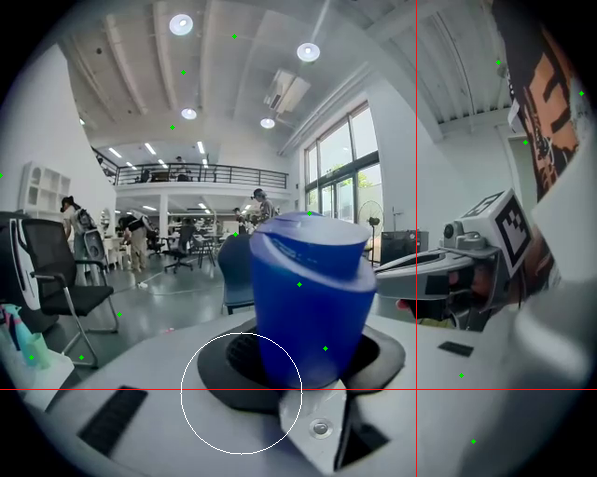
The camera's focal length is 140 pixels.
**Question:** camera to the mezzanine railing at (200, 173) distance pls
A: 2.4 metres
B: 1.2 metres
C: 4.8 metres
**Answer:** C

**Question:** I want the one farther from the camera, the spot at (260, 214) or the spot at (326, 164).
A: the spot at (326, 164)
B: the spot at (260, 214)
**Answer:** A

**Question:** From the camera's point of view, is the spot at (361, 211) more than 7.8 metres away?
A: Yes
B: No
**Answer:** B

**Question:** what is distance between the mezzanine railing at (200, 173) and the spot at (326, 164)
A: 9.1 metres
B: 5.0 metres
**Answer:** B

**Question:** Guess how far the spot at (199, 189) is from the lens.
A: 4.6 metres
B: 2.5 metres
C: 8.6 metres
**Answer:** A

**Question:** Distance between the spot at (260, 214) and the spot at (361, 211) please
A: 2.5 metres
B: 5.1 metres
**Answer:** A

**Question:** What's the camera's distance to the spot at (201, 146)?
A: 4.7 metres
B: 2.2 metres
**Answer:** A

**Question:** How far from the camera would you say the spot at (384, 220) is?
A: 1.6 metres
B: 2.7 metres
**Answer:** B

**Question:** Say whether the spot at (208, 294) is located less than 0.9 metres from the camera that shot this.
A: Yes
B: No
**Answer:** B

